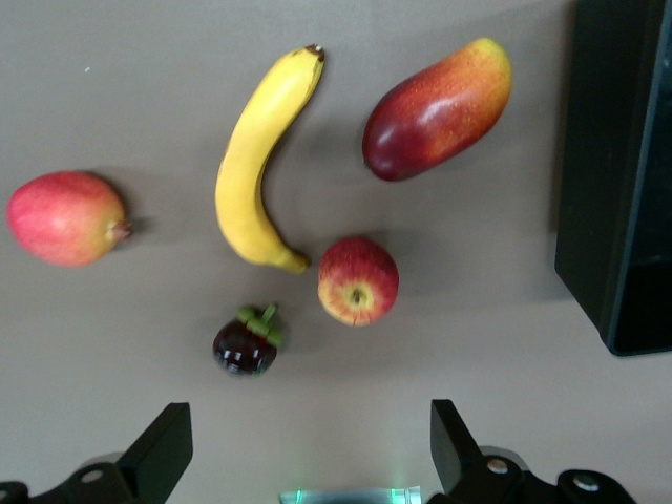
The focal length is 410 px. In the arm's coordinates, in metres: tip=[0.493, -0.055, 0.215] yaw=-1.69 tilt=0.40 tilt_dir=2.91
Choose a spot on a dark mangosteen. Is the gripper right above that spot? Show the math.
Dark mangosteen: at (245, 343)
Spot straight below the gripper: (338, 208)
Gap right in the image ≈ -0.089 m
Gap up in the image ≈ -0.117 m
Image right, in the arm's axes = (cos(yaw), sin(yaw)) = (cos(-1.69), sin(-1.69)) = (-0.119, -0.993)
Image up, in the arm's axes = (-sin(yaw), cos(yaw)) = (0.993, -0.119)
Move = gap right * image right + gap up * image up = -0.089 * (-0.119, -0.993) + (-0.117) * (0.993, -0.119) = (-0.106, 0.102) m
New position = tip + move = (0.493, -0.055) + (-0.106, 0.102) = (0.387, 0.047) m
Length of the move = sqrt((-0.106)^2 + 0.102^2) = 0.147 m
Lined up (within 0.02 m)? 0.147 >= 0.02, so no
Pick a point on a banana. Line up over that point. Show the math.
Banana: at (253, 158)
Spot straight below the gripper: (338, 208)
Gap right in the image ≈ -0.062 m
Gap up in the image ≈ 0.055 m
Image right, in the arm's axes = (cos(yaw), sin(yaw)) = (cos(-1.69), sin(-1.69)) = (-0.119, -0.993)
Image up, in the arm's axes = (-sin(yaw), cos(yaw)) = (0.993, -0.119)
Move = gap right * image right + gap up * image up = -0.062 * (-0.119, -0.993) + 0.055 * (0.993, -0.119) = (0.062, 0.055) m
New position = tip + move = (0.493, -0.055) + (0.062, 0.055) = (0.555, 0.000) m
Length of the move = sqrt(0.062^2 + 0.055^2) = 0.083 m
Lined up before the move (within 0.02 m)? 0.083 >= 0.02, so no
